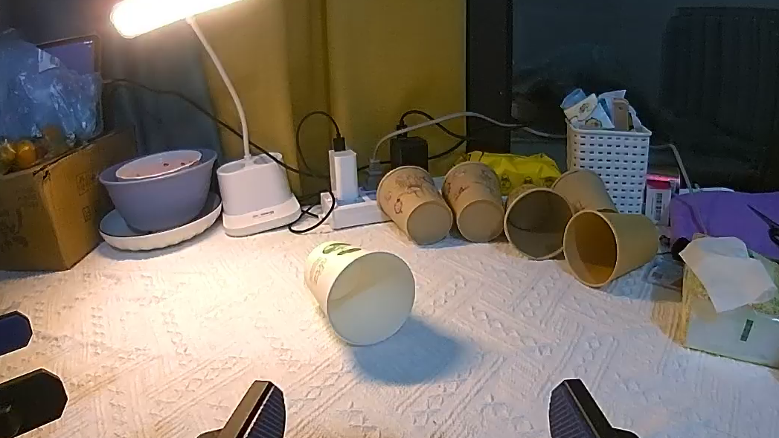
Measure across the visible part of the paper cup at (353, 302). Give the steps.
True span ≈ 6.7 cm
Edges: (345, 340), (366, 251)
Span in the image = √((366 - 345)² + (340 - 251)²) = 91 px
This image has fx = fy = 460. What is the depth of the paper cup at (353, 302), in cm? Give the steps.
Depth = focal length × true span / span in the image = 460 × 6.7 / 91 = 33.9 cm
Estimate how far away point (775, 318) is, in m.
0.254
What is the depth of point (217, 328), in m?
0.357
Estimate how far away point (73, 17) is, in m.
0.467
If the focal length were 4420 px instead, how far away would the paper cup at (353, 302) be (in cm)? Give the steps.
Depth = focal length × true span / span in the image = 4420 × 6.7 / 91 = 325.4 cm
